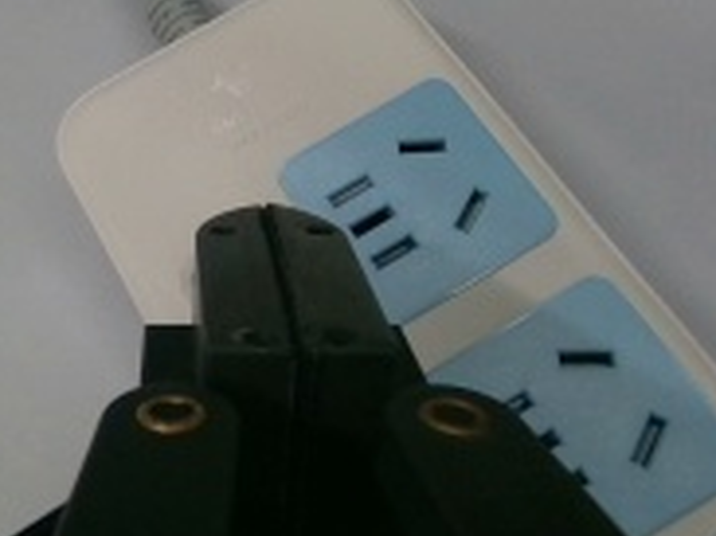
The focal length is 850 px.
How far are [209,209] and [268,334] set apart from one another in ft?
0.236

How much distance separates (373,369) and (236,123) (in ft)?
0.278

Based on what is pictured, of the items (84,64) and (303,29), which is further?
(84,64)

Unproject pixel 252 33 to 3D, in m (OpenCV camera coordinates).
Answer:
(-0.019, -0.043, 0.154)

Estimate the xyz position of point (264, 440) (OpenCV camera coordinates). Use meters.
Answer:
(-0.008, 0.015, 0.074)

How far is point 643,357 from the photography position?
0.454 feet

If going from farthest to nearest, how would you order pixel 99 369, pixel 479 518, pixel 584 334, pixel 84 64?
pixel 84 64 → pixel 99 369 → pixel 584 334 → pixel 479 518

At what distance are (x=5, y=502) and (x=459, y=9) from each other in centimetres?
13.8

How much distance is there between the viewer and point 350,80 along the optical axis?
0.151 meters

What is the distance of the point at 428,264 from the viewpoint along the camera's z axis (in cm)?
14.1

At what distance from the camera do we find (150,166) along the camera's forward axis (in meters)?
0.145

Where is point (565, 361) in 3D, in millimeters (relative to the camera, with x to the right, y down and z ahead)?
(30, 14, 137)

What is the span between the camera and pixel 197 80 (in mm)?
151

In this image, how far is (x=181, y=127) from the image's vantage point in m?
0.148

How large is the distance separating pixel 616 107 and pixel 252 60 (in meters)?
0.076

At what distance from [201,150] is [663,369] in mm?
79

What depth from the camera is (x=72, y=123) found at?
0.148m

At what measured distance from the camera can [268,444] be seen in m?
0.074

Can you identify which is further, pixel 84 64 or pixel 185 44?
pixel 84 64

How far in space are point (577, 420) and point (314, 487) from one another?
69mm

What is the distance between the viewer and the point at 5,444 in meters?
0.156

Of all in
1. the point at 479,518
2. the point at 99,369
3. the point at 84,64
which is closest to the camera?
the point at 479,518

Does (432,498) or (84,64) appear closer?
(432,498)
